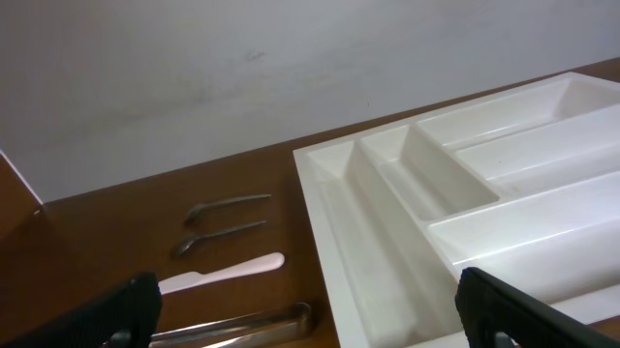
From fingertips to the tray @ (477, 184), what's the distance? In cm, please. A rough figure will do. Leave out the unit.

27

In this wrist-cam shot, should you move up or down to point straight at the metal utensil @ (272, 327)?

down

I need to know whether the pale plastic utensil @ (267, 262) is less than 60 cm from the hand's fingertips. (Y/N)

Y

Does reaching the metal utensil @ (272, 327) mean moving the hand left or right?

left

Quick check: fingertips to the metal utensil @ (272, 327), along the approach axis, how far? In cm, please. A rough figure will do. Leave out the unit.

11

